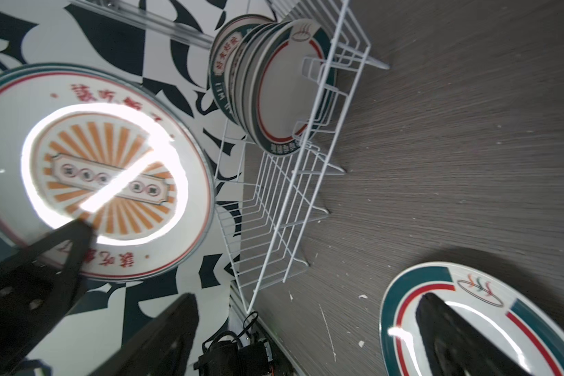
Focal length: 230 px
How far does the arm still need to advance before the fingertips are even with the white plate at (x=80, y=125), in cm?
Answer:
Roughly 11.7 cm.
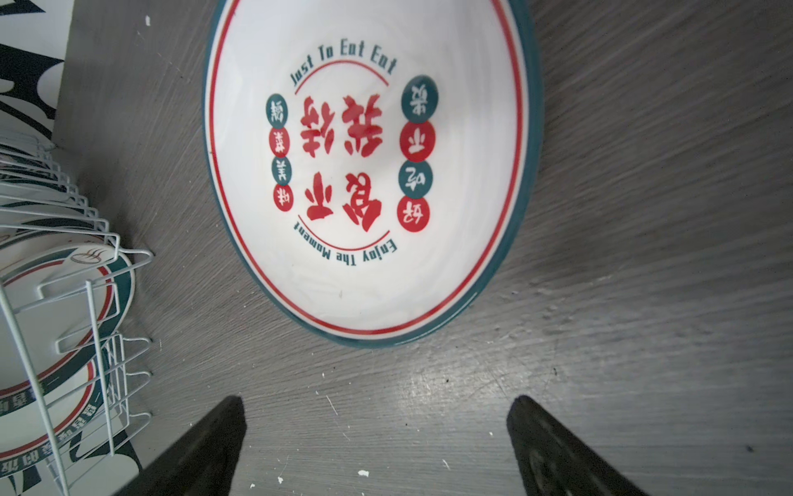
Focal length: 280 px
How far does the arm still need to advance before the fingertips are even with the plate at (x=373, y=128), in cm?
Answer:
Roughly 8.9 cm.
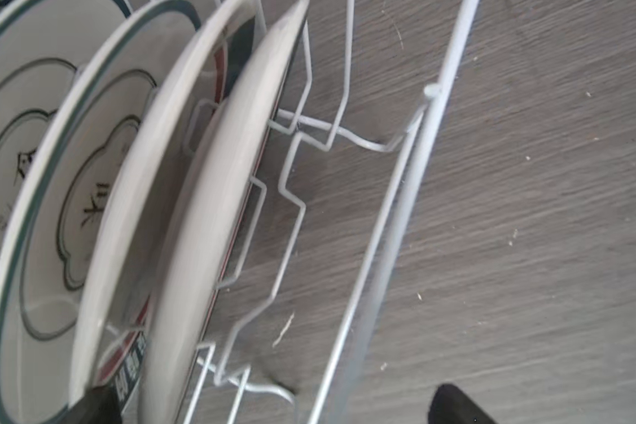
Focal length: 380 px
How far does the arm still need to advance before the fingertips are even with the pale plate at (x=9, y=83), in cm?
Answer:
Roughly 6.3 cm.
